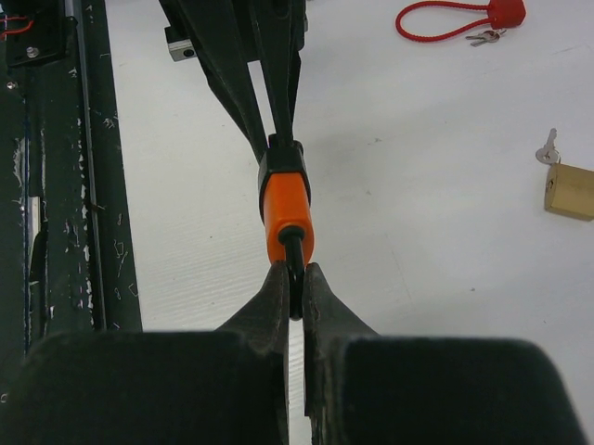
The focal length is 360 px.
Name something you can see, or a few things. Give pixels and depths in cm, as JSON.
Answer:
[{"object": "brass padlock", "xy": [568, 191], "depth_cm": 33.0}, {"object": "small key", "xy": [548, 146], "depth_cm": 36.2}, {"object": "dark shackle", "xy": [293, 248], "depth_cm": 14.1}]

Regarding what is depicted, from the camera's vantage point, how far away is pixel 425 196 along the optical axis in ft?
1.16

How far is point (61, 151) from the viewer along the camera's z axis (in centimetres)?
40.0

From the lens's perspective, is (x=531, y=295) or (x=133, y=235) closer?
(x=531, y=295)

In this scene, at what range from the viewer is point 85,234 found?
0.36m

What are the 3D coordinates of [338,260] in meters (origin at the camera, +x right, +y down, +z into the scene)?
(0.035, 0.031, 0.337)

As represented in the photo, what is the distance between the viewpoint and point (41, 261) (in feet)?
1.16

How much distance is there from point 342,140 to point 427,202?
108 mm

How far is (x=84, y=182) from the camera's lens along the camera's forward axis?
386 mm

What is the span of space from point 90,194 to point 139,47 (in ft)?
0.66

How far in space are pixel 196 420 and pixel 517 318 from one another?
34.6 centimetres

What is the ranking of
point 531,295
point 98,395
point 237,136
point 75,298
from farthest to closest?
point 237,136
point 75,298
point 531,295
point 98,395

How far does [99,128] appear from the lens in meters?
0.42

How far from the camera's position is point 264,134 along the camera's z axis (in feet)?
0.59

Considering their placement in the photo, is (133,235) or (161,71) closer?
(133,235)

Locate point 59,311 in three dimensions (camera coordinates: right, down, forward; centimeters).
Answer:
(-22.5, 8.0, 33.6)

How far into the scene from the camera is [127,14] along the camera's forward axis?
1.541ft

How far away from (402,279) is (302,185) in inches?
8.14
